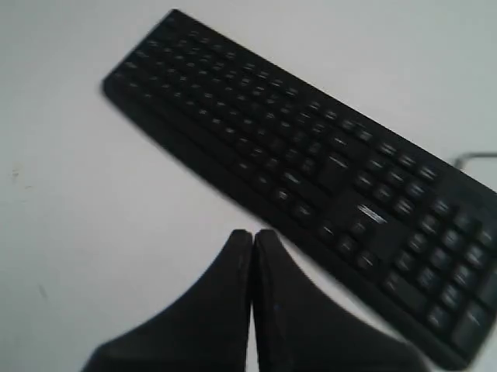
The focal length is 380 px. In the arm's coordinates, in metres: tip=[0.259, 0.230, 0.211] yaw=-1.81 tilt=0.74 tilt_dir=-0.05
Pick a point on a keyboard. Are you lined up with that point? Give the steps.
Keyboard: pixel (397, 224)
Where the gripper would land if lowered straight down: (287, 302)
Gap right in the picture: about 0.094 m
Gap up in the picture: about 0.063 m
Picture right, in the arm's axes = (cos(yaw), sin(yaw)) = (cos(-1.81), sin(-1.81)) = (-0.237, -0.972)
Picture up, in the arm's axes = (-sin(yaw), cos(yaw)) = (0.972, -0.237)
Move = gap right * picture right + gap up * picture up = 0.094 * (-0.237, -0.972) + 0.063 * (0.972, -0.237) = (0.039, -0.106) m
New position = tip + move = (0.259, 0.230) + (0.039, -0.106) = (0.298, 0.124) m
Length of the move = sqrt(0.039^2 + (-0.106)^2) = 0.113 m
Lined up (within 0.02 m)? 0.113 >= 0.02, so no
